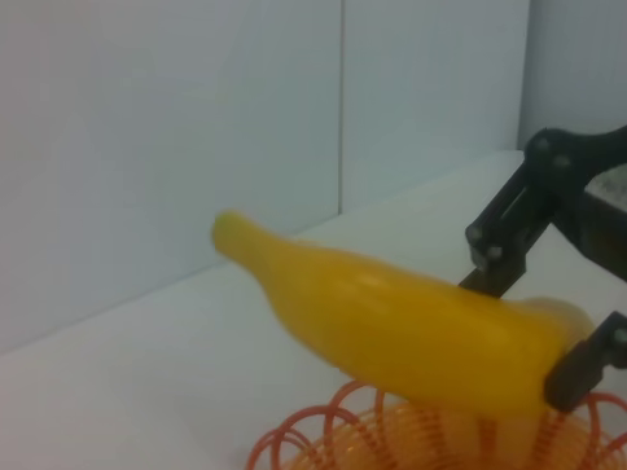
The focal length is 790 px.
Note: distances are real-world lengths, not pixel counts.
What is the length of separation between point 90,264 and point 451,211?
351mm

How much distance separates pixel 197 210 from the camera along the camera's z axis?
566 mm

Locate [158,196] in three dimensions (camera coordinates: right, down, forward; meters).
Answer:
(-0.105, -0.026, 0.533)

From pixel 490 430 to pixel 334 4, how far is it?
395 mm

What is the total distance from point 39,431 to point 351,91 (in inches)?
15.68

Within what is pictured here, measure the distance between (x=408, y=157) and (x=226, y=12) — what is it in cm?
29.6

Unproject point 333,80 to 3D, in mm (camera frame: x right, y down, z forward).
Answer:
(17, -128, 656)

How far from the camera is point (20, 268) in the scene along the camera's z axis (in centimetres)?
46.3

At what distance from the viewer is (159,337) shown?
19.32 inches

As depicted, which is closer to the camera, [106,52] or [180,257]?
[106,52]

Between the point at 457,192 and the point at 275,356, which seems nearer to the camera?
the point at 275,356

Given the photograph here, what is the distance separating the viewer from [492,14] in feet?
2.787

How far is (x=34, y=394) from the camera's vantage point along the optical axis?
429 mm

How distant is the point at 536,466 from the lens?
34.7 cm

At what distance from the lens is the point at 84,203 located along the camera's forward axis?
0.487 metres

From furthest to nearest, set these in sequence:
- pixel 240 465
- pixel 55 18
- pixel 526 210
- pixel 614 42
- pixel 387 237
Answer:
pixel 614 42
pixel 387 237
pixel 55 18
pixel 240 465
pixel 526 210

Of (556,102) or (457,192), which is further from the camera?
(556,102)

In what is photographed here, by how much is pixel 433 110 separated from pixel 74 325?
441 mm

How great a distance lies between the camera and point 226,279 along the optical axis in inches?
22.71

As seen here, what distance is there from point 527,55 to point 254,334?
60.6 cm

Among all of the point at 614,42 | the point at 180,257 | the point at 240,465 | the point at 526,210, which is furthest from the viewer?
the point at 614,42

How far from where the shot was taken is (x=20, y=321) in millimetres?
472

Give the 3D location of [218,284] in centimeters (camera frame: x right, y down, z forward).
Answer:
(-6.9, 3.6, 56.9)
